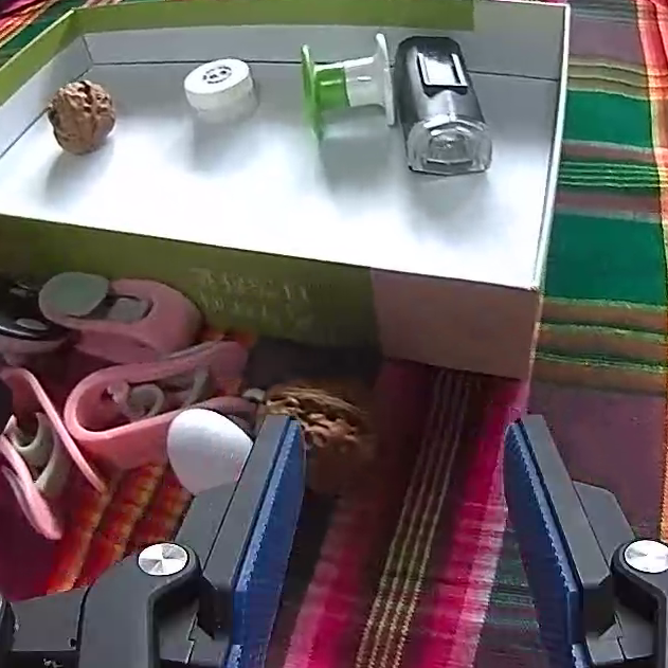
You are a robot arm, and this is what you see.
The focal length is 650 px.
To slide the walnut at [80, 115] horizontally in the image until it touches the green-and-white spool at [344, 84], which way does the walnut at [80, 115] move, left or right? Return JSON. -> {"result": "right"}
If the white cap at [221, 89] is going to bump into the green-and-white spool at [344, 84] by moving sideways, it has to move which way in the picture, left or right? Return JSON. -> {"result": "right"}
On a mirror-reversed display of this view, which side of the walnut at [80, 115] would the black lamp at [439, 104] show up on, left or right? Return JSON. -> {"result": "left"}
If a vertical line is drawn on the image halfway between the white cap at [221, 89] and the black lamp at [439, 104], is the black lamp at [439, 104] to its right or left? Return JSON. -> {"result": "right"}
If this were one lens of a stereo pair, which would show the larger disparity between left and right images: the black lamp at [439, 104] or the white egg at [210, 448]? Return JSON. -> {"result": "the white egg"}
Going from the top of the image toward the bottom, which do you get to later: the white cap at [221, 89] or the white egg at [210, 448]? Return JSON. -> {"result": "the white egg"}
